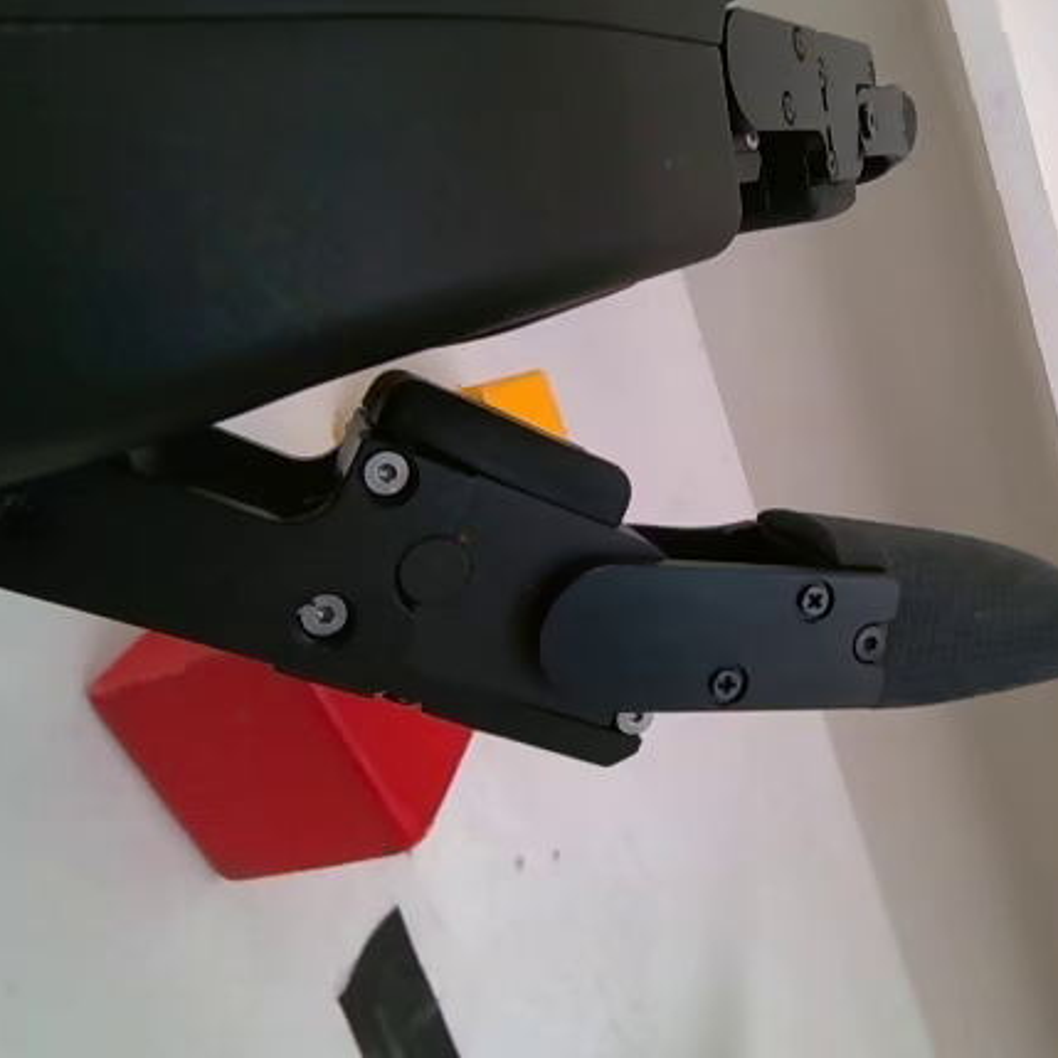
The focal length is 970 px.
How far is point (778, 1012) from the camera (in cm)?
44.4
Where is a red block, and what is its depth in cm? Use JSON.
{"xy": [267, 748], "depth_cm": 16.5}
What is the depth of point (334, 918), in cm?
20.5
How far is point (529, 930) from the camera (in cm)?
27.6
